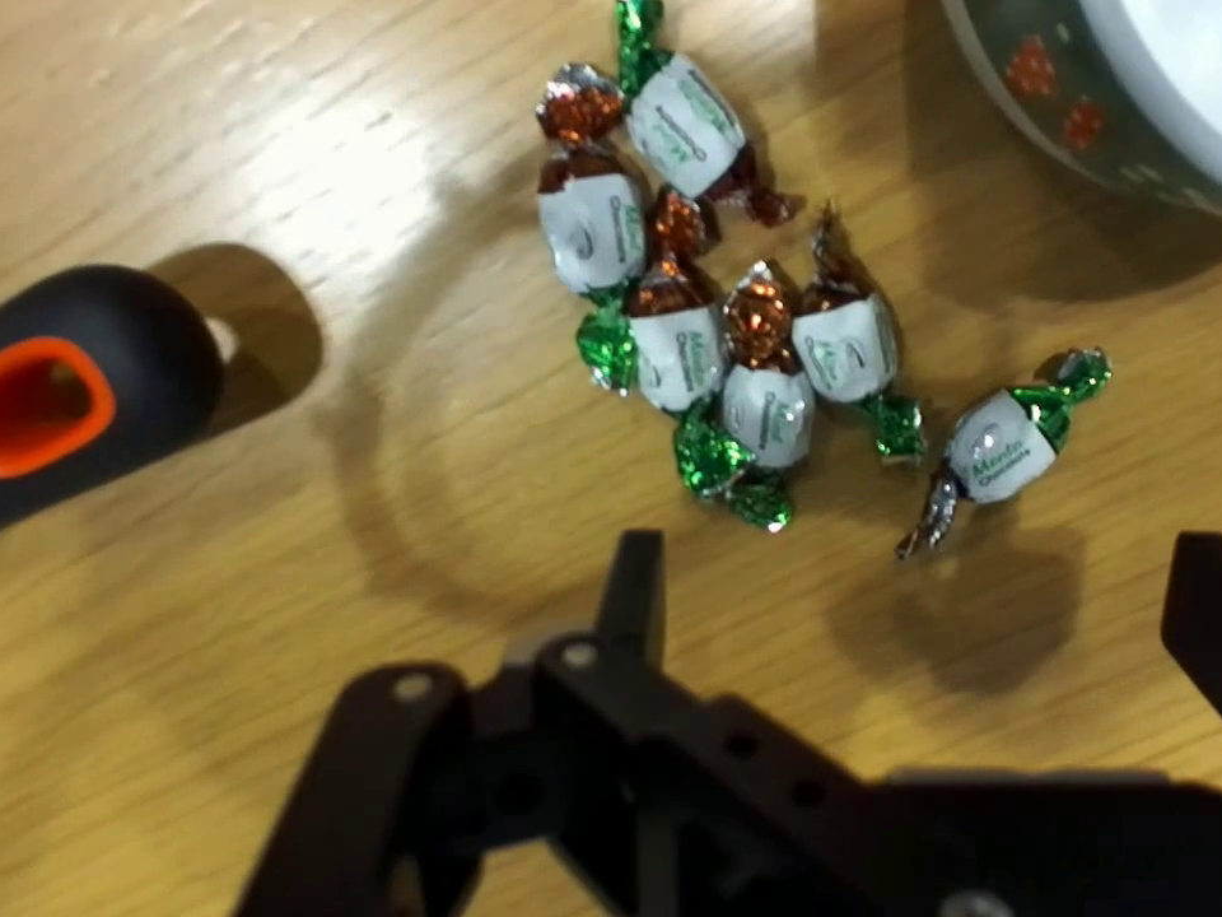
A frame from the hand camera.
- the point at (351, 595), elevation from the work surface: 0.0 inches
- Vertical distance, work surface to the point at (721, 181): 0.6 inches
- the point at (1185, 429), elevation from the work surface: 0.0 inches
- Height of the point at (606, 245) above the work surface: 0.6 inches
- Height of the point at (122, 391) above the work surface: 1.6 inches
